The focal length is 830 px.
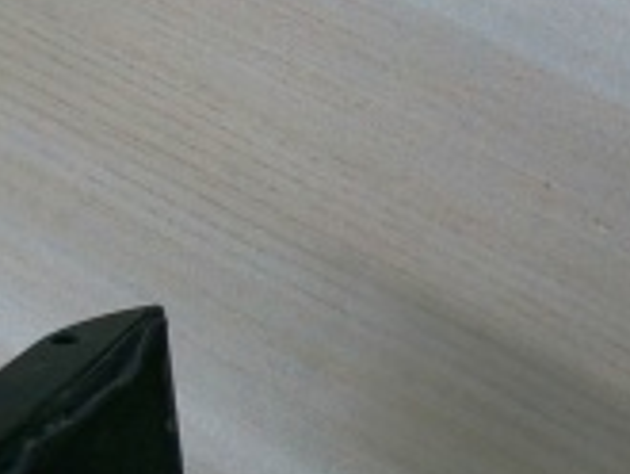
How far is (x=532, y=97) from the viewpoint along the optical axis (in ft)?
0.43

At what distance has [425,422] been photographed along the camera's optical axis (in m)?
0.13

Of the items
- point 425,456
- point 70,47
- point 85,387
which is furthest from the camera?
point 70,47

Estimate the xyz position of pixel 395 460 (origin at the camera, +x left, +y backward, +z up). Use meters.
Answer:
(-0.013, -0.130, -0.035)

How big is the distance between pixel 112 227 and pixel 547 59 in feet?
0.26

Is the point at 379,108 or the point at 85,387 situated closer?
the point at 85,387

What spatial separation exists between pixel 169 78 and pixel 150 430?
0.08 metres

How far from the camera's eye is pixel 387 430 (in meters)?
0.13

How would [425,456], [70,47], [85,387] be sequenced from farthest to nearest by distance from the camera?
[70,47], [425,456], [85,387]

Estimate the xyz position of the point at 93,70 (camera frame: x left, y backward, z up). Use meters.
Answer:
(0.037, -0.156, 0.028)

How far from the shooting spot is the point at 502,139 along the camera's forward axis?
0.13 meters

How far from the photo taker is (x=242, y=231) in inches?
5.64

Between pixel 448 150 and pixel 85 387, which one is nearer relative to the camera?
pixel 85 387

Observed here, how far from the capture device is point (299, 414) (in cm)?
13.6

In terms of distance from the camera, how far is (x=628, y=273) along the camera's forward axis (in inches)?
4.85

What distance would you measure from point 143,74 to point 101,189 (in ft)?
0.07

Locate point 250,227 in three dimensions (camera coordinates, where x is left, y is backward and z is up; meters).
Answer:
(0.010, -0.143, 0.001)

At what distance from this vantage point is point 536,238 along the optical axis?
128mm

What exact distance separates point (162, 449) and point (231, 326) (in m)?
0.05

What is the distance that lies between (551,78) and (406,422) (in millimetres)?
60

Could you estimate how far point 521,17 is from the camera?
0.14 metres

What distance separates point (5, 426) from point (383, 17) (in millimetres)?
95
